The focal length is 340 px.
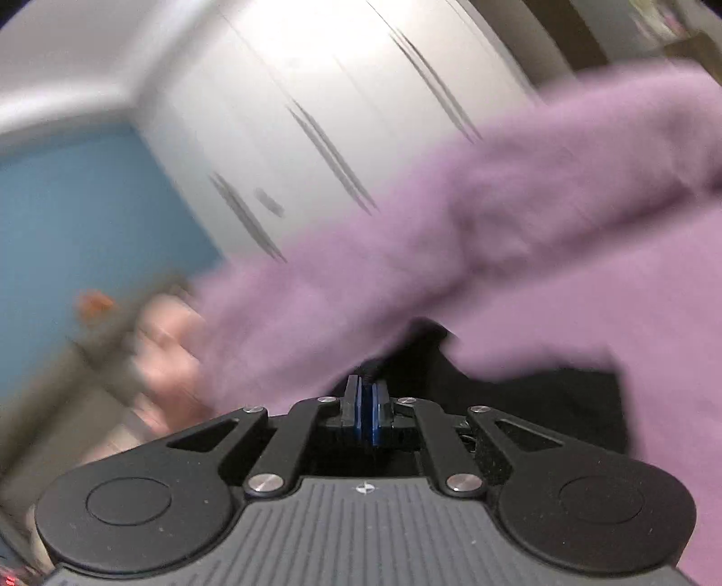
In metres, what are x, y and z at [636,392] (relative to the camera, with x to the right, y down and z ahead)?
(0.204, 0.065, 0.187)

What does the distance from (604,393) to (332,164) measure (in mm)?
2084

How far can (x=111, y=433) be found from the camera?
1087 mm

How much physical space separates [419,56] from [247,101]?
1.153 m

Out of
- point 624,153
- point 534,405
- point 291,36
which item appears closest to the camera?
point 534,405

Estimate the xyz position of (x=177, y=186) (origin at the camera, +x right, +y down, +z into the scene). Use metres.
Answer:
(-1.544, -0.976, 2.301)

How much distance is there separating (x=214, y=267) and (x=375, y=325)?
2257 millimetres

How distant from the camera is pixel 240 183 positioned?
218.4 centimetres

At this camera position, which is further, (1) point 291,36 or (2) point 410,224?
(1) point 291,36

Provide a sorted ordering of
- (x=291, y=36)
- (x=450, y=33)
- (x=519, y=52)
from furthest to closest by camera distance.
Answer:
(x=519, y=52), (x=291, y=36), (x=450, y=33)

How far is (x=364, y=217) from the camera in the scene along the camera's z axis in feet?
2.245

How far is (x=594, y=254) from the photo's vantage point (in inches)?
13.91

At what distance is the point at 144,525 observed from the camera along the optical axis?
3.7cm

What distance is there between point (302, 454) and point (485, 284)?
0.469 metres

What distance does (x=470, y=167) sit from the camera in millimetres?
480

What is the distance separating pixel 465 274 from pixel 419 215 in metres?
0.122

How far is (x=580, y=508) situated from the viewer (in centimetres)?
4.2

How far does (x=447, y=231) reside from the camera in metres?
0.491

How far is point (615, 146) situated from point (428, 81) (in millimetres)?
1704

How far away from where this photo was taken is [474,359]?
0.368m

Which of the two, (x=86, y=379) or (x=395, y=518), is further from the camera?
(x=86, y=379)

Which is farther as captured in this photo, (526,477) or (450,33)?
(450,33)

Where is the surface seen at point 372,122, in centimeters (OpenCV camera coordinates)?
(3.4, -111.0, 181.2)
